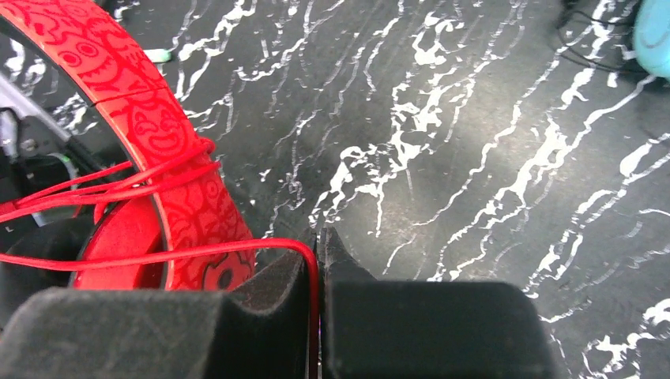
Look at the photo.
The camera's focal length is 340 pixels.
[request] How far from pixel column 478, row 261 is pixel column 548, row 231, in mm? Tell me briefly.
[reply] Measured point to point, pixel column 548, row 231 and pixel column 478, row 261 are 63 mm apart.
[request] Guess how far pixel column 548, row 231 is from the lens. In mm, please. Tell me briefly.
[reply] In this image, the depth of pixel column 548, row 231 is roughly 290 mm.
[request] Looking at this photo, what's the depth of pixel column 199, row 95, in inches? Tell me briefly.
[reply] Along the camera's viewing axis, pixel column 199, row 95 is 14.8 in out.
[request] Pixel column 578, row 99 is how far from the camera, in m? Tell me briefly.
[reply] The camera sees pixel column 578, row 99 at a depth of 0.268 m.
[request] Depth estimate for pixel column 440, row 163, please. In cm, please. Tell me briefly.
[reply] Pixel column 440, row 163 is at a depth of 30.9 cm.
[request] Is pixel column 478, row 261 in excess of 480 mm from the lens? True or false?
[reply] False
